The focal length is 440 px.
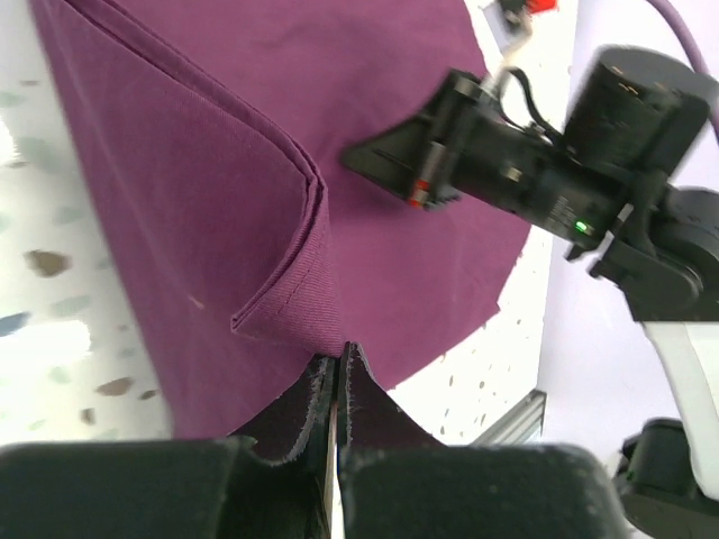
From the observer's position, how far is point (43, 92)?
0.225m

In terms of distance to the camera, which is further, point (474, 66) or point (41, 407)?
point (474, 66)

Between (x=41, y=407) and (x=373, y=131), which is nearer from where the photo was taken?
(x=41, y=407)

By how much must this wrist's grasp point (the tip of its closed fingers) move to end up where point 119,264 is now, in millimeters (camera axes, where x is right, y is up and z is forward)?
(-136, 29, 106)

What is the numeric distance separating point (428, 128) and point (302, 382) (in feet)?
0.890

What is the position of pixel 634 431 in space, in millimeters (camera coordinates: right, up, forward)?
(482, -286, 782)

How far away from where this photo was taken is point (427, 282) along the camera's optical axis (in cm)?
44.3

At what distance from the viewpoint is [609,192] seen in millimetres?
279

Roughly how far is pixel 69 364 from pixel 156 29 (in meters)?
0.204

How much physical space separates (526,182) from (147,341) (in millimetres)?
267

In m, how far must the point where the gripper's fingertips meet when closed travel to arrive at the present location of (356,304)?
0.234

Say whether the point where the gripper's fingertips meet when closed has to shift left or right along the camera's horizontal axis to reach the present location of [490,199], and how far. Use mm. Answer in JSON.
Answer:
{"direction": "right", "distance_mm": 98}

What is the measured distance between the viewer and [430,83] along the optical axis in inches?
17.80

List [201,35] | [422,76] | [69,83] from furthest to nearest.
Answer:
[422,76], [201,35], [69,83]

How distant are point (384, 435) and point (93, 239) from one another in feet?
0.809

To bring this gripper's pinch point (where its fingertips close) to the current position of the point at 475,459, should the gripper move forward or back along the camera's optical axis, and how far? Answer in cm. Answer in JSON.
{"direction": "back", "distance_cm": 11.6}

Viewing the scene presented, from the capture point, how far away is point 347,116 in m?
0.376

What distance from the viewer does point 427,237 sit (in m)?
0.429

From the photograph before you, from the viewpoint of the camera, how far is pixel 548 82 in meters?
0.667

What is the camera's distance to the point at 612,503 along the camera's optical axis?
31 millimetres

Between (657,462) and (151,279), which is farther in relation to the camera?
(657,462)

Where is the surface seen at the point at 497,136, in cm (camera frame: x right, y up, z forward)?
(9.1, 9.5, 30.4)

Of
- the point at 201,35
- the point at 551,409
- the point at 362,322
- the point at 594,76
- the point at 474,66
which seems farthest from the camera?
the point at 551,409

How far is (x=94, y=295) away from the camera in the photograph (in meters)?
0.259

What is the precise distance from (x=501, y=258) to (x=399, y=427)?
595 millimetres

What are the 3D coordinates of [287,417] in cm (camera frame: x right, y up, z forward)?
(-1.5, -2.7, 8.3)

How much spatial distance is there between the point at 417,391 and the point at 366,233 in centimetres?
25.1
